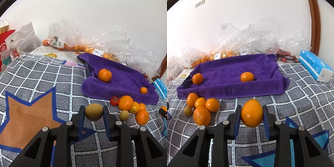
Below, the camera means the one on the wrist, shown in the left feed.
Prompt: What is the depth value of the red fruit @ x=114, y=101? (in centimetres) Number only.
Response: 18.8

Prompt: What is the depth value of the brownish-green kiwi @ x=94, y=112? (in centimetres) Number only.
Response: 10.6

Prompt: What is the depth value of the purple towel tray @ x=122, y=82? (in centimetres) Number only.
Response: 29.8

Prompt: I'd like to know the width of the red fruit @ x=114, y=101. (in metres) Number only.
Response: 0.021

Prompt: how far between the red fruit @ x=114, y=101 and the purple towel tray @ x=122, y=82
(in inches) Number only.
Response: 5.3

